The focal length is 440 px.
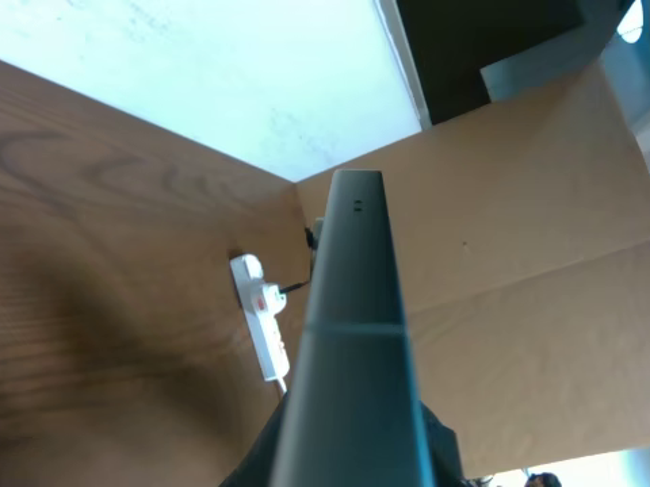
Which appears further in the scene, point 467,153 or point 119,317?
point 467,153

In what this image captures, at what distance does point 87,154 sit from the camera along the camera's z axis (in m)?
0.518

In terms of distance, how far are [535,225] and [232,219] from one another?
0.657 m

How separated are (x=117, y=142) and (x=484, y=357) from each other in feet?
2.792

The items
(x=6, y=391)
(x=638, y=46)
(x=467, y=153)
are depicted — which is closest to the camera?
(x=6, y=391)

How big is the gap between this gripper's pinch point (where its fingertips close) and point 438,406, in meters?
1.027

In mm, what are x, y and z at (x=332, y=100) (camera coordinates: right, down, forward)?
(14, -248, 766)

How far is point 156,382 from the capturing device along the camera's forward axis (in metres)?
0.496

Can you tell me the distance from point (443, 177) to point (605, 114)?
36.6 cm

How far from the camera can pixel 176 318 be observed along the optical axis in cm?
56.6

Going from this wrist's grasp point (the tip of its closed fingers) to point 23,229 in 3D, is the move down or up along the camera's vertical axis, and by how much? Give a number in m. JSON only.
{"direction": "up", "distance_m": 0.047}

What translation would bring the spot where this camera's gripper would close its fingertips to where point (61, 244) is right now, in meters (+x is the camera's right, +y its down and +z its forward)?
(-0.262, -0.033, 0.348)

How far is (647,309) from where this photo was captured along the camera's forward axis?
871 millimetres

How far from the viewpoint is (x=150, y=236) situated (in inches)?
22.54

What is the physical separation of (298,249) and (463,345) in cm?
45.0

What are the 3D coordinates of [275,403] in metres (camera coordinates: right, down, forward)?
(-0.079, 0.261, 0.719)

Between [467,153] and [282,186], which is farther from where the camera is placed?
[282,186]

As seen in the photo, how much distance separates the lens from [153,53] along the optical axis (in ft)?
1.676

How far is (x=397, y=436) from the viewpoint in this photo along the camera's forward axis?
6.0 centimetres

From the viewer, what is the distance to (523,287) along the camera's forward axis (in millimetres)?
967

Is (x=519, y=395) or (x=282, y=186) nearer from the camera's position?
(x=519, y=395)

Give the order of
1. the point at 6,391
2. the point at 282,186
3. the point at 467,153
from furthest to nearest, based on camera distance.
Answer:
the point at 282,186, the point at 467,153, the point at 6,391

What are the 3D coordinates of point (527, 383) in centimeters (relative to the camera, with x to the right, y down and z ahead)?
(45.1, 31.2, 95.1)

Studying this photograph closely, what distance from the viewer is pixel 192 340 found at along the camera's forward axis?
1.903ft

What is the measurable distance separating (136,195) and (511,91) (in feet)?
2.750

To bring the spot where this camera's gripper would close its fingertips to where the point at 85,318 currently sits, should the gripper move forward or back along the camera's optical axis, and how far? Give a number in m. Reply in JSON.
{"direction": "forward", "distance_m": 0.345}

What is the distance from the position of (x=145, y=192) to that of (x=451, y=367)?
767mm
